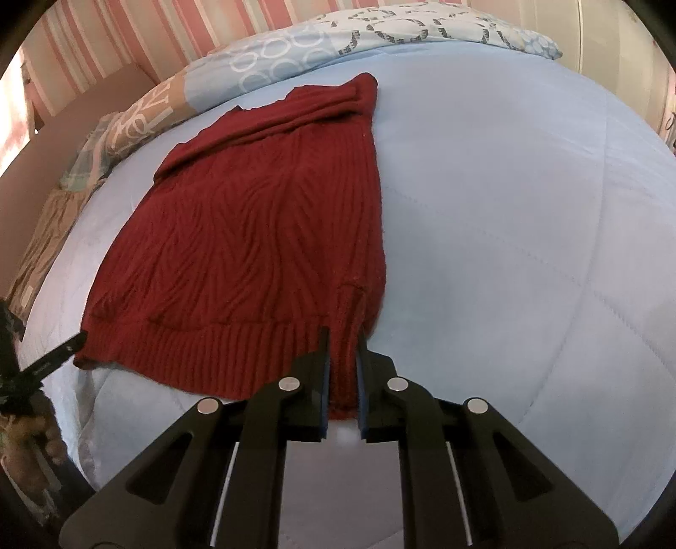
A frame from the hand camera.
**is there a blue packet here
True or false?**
false

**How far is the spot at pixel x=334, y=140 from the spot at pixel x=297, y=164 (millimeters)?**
~55 mm

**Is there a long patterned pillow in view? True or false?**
true

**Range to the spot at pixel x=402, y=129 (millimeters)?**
~269 mm

